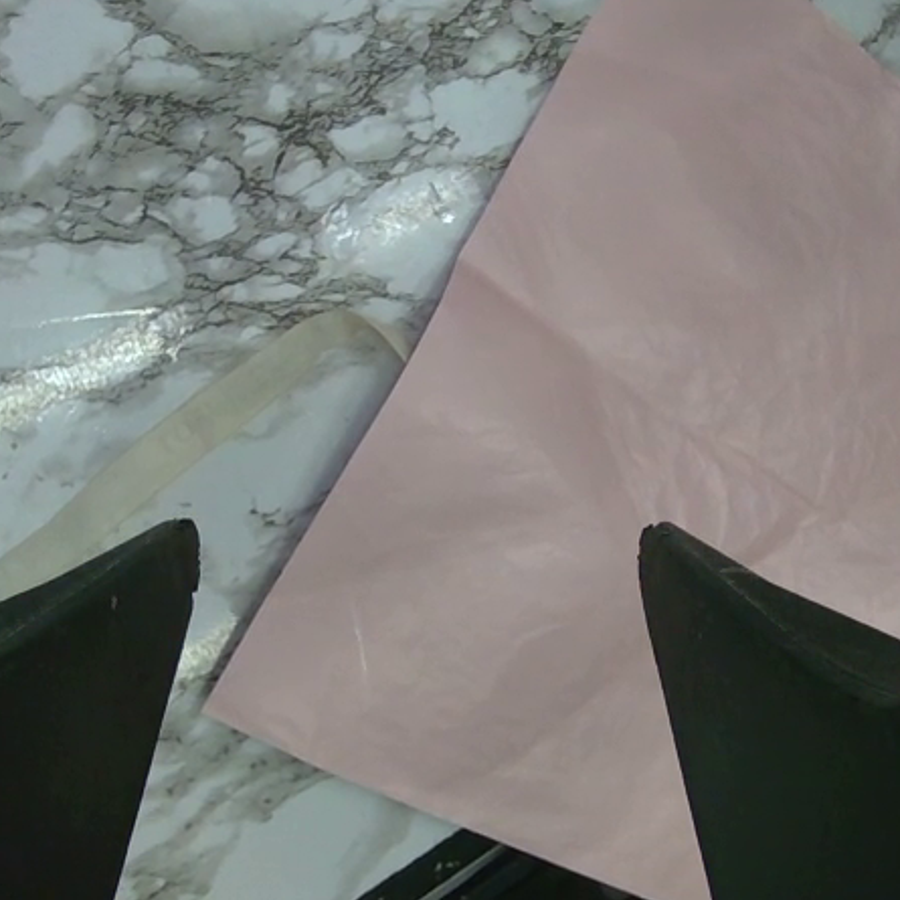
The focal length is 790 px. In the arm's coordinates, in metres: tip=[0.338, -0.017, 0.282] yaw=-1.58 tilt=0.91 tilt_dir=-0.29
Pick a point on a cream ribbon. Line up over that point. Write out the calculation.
Cream ribbon: at (181, 452)
Going straight down, the gripper lands at: (259, 469)
Offset right in the picture ~ -0.037 m
Offset up in the picture ~ 0.010 m
Picture right, in the arm's axes = (cos(yaw), sin(yaw)) = (cos(-1.58), sin(-1.58)) = (-0.009, -1.000)
Picture up, in the arm's axes = (-sin(yaw), cos(yaw)) = (1.000, -0.009)
Move = offset right * picture right + offset up * picture up = -0.037 * (-0.009, -1.000) + 0.010 * (1.000, -0.009) = (0.010, 0.037) m
Target = tip + move = (0.338, -0.017) + (0.010, 0.037) = (0.348, 0.020) m
Distance to move = sqrt(0.010**2 + 0.037**2) = 0.038 m
Lined up before moving (within 0.02 m)? 0.038 >= 0.02, so no
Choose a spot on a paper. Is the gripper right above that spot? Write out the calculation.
Paper: at (747, 350)
Going straight down, the gripper lands at: (259, 469)
Offset right in the picture ~ 0.300 m
Offset up in the picture ~ 0.069 m
Picture right, in the arm's axes = (cos(yaw), sin(yaw)) = (cos(-1.58), sin(-1.58)) = (-0.009, -1.000)
Picture up, in the arm's axes = (-sin(yaw), cos(yaw)) = (1.000, -0.009)
Move = offset right * picture right + offset up * picture up = 0.300 * (-0.009, -1.000) + 0.069 * (1.000, -0.009) = (0.066, -0.301) m
Target = tip + move = (0.338, -0.017) + (0.066, -0.301) = (0.404, -0.318) m
Distance to move = sqrt(0.066**2 + (-0.301)**2) = 0.308 m
Lined up (within 0.02 m)? 0.308 >= 0.02, so no
